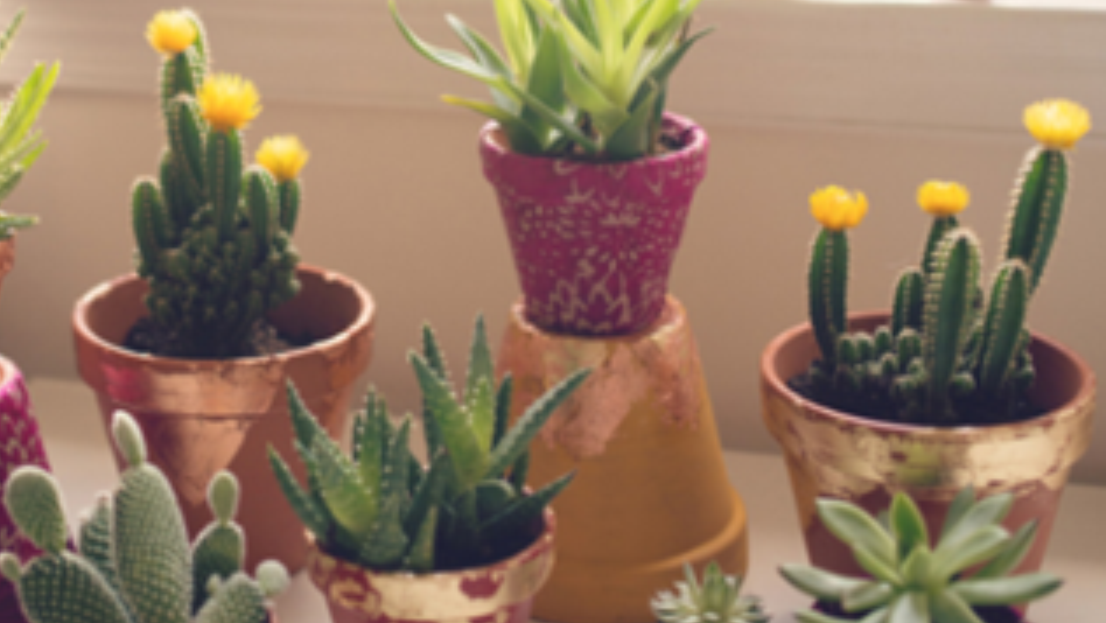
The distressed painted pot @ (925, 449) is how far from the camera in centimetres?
111.8 cm
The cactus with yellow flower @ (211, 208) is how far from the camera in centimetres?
122.7 cm
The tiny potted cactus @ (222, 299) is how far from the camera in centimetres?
122.6 cm
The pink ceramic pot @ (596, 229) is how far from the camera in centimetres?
118.8 cm
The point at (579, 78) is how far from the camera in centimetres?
117.6 cm
